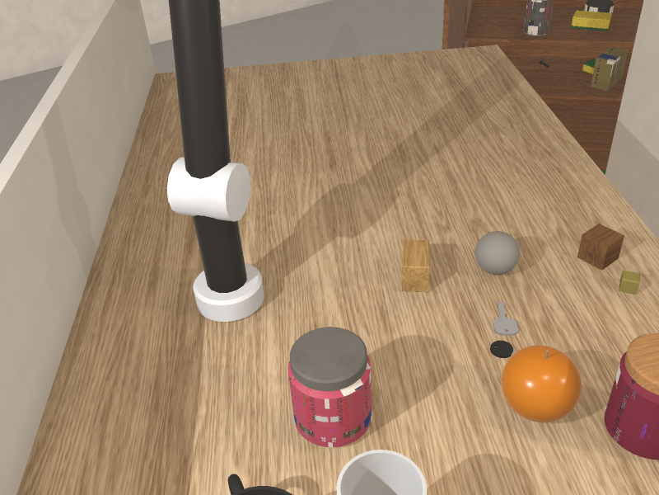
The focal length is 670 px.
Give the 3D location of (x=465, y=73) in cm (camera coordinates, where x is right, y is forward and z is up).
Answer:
(28.6, 140.5, 36.6)

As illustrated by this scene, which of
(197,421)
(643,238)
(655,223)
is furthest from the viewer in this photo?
(655,223)

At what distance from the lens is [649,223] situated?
1.575 meters

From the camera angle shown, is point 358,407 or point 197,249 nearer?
point 358,407

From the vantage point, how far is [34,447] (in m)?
0.688

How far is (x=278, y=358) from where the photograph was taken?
771 mm

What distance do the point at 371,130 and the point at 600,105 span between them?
1456 mm

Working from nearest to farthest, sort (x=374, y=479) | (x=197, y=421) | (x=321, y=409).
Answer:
(x=374, y=479) → (x=321, y=409) → (x=197, y=421)

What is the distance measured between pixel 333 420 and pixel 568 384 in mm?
229

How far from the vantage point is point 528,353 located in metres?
0.663

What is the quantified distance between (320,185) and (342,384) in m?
0.514

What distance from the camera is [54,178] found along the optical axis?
82.3 centimetres

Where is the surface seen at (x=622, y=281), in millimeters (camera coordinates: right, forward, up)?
(361, 821, -42)

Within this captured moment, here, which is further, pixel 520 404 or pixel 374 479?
pixel 520 404

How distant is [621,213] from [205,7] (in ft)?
2.154

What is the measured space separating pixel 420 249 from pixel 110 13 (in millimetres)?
717

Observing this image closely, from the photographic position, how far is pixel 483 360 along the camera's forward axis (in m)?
0.750

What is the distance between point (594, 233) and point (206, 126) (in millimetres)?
515

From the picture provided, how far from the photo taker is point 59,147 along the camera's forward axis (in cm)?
85.1

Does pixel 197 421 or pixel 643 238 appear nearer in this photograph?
pixel 197 421

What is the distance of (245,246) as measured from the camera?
95.1 cm

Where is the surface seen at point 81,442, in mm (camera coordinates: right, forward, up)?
(-257, 690, -202)

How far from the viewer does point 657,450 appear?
0.622 m
